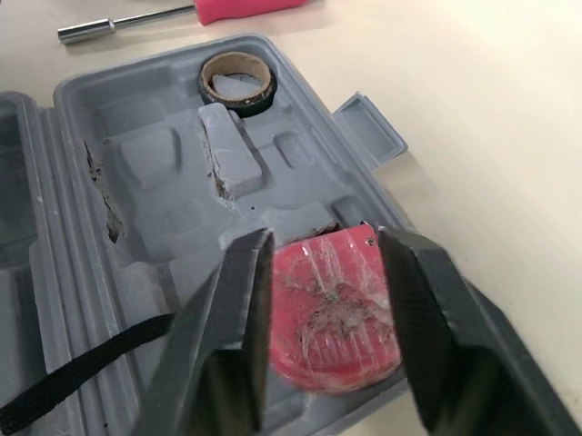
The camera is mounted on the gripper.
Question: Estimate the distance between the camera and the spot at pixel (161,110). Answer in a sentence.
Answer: The camera is 19.7 cm from the spot at pixel (161,110).

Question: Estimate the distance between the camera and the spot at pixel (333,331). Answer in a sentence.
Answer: The camera is 12.1 cm from the spot at pixel (333,331).

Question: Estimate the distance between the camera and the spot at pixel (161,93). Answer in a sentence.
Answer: The camera is 20.2 cm from the spot at pixel (161,93).

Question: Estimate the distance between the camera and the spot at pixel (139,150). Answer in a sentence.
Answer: The camera is 18.1 cm from the spot at pixel (139,150).

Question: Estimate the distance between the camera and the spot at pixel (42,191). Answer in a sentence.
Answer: The camera is 15.2 cm from the spot at pixel (42,191).

